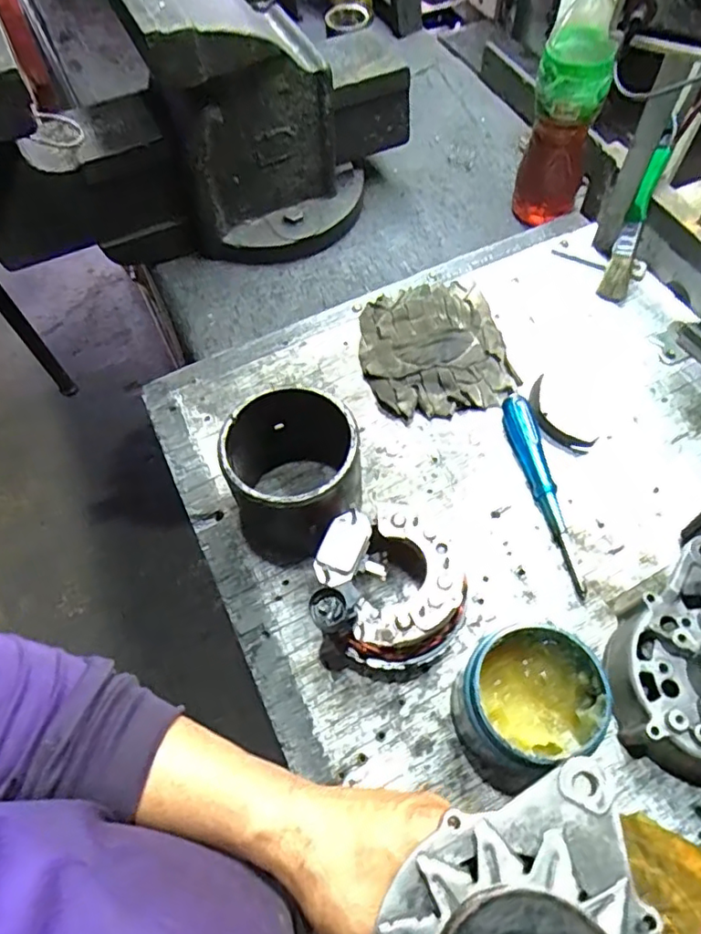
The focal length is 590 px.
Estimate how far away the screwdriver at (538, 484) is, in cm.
53.6
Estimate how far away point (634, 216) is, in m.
0.621
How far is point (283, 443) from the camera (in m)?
0.447
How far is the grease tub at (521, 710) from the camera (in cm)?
41.7
